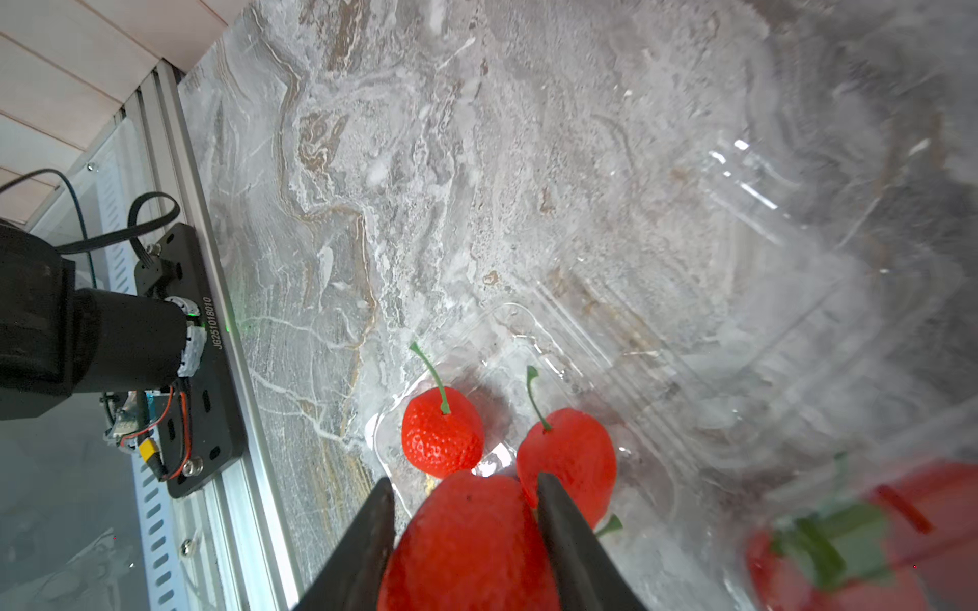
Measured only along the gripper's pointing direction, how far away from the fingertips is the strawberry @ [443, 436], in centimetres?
approximately 4cm

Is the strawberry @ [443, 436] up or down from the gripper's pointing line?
down

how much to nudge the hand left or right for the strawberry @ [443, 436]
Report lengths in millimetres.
left: 12mm

